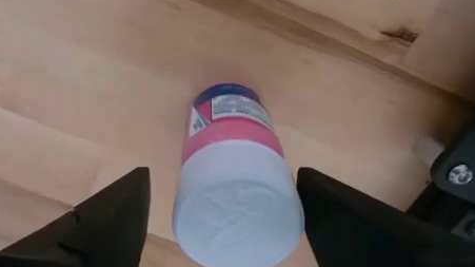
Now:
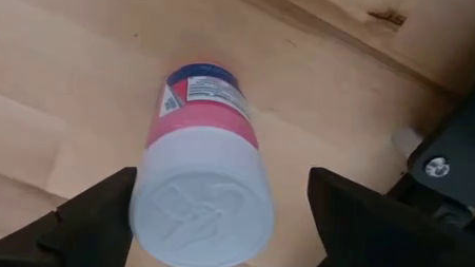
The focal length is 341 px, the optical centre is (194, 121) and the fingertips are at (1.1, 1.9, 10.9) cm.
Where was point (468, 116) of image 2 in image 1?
out of view
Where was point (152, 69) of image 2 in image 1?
[181, 92]
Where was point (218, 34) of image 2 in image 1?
[240, 57]
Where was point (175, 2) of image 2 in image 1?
[199, 32]
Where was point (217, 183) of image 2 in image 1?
[249, 189]
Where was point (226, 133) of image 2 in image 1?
[253, 144]
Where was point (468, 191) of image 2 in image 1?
out of view
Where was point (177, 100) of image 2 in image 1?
[203, 120]
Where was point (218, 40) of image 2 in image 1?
[240, 63]
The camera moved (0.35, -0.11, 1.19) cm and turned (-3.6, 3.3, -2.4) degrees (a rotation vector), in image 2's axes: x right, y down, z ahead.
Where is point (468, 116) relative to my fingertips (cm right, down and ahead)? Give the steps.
In image 1: out of view, so can't triangulate
Depth by eye ≈ 13.0 cm
Right of the camera ≈ 10.6 cm
Down from the camera ≈ -0.2 cm
Offset = (right, down, depth) − fingertips = (10.6, -0.2, 13.0) − (1.1, 1.9, 10.9) = (9.5, -2.1, 2.1) cm
If I closed now, would that point be between the fingertips? no
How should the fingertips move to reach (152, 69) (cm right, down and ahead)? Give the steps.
In image 1: (181, 92)
Lens distortion: small
With the camera's turn undone = (181, 92) rotated by (3.6, -3.3, 2.4) degrees = (163, 69)
Disparity in x = 163 − 152 = 11 px
Pixels from centre = 163 − 194 = -31 px
Depth = (focal length × move right − pixels from centre × move ahead) / disparity = (341 × 0.35 − (-31) × 1.19) / 11 = (119.35 − (-36.89)) / 11 = 156.24 / 11 = 14.2 cm
Right of the camera = (x − centre x) × depth / focal length = (152 − 194) × 14.2 / 341 = -1.7 cm
Down from the camera = (y − centre y) × depth / focal length = (69 − 121) × 14.2 / 341 = -2.2 cm
Offset = (right, down, depth) − fingertips = (-1.7, -2.2, 14.2) − (1.1, 1.9, 10.9) = (-2.8, -4.1, 3.3) cm
If I closed now, would that point be between the fingertips? no
